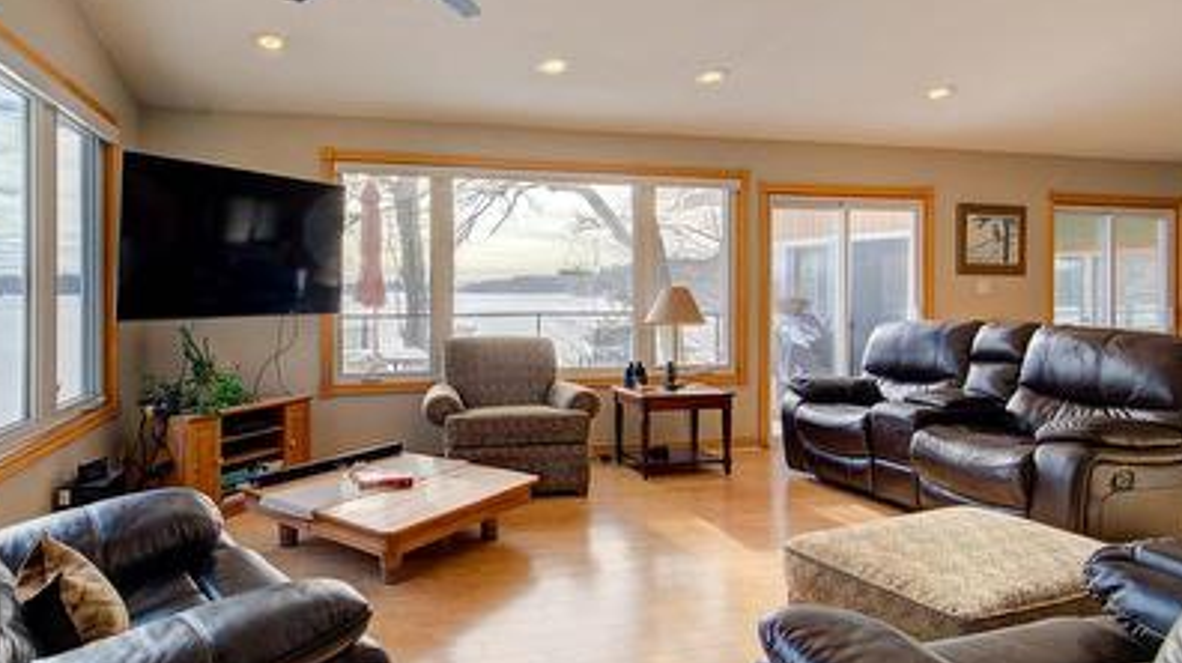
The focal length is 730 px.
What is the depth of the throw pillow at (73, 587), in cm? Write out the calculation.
Edge pixels: (47, 533), (84, 645)
True size ≈ 21.5 cm
Size in pixels = √((84 − 47)² + (645 − 533)²) = 118 px
Depth = focal length × true size ÷ size in pixels = 730 × 21.5 ÷ 118 = 133.0 cm
